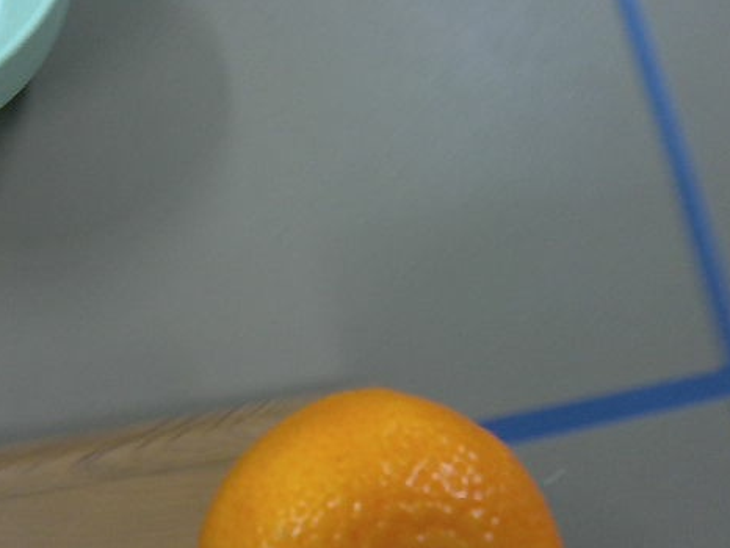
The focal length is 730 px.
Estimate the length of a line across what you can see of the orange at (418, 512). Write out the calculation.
Real size ≈ 6.8 cm
Endpoints: (209, 512), (549, 512)
Size in pixels = 549 - 209 = 340 px
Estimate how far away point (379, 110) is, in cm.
27.3
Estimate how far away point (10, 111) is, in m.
0.254
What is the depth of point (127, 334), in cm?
23.9
